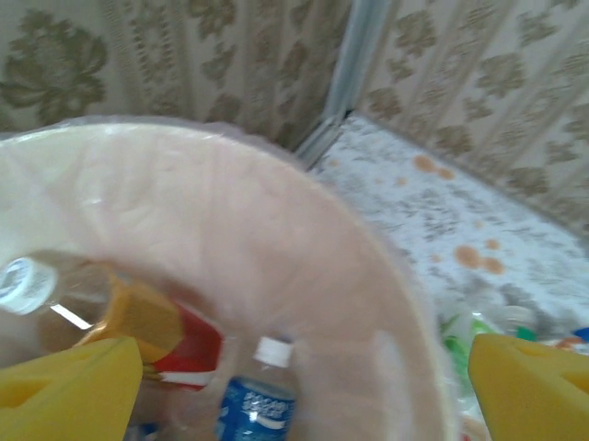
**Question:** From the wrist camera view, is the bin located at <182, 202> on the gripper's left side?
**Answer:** yes

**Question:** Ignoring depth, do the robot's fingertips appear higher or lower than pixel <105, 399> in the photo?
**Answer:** higher

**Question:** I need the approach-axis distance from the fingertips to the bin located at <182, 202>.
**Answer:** 14.8 centimetres

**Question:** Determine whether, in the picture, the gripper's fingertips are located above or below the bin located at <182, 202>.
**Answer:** below

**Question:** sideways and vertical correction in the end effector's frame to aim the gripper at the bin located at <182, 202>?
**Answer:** 7.8 centimetres left; 2.0 centimetres down

